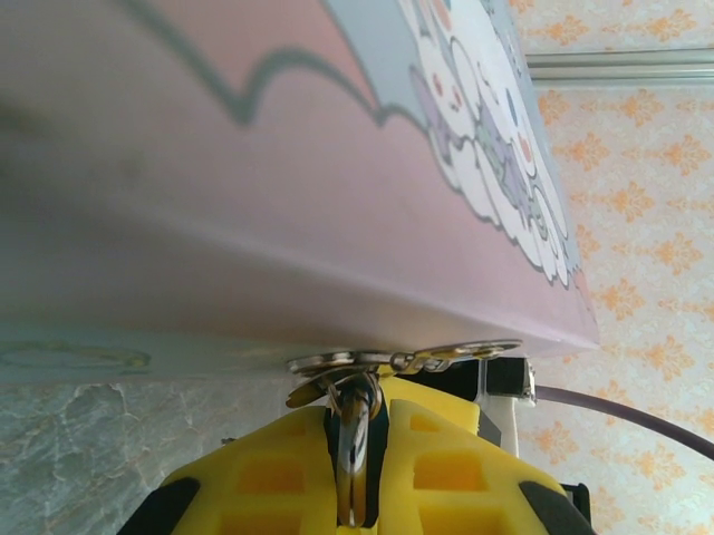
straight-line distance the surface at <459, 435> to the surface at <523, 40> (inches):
28.2
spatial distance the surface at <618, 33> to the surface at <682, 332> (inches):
16.4
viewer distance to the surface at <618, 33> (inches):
23.6
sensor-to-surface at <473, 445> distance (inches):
2.9
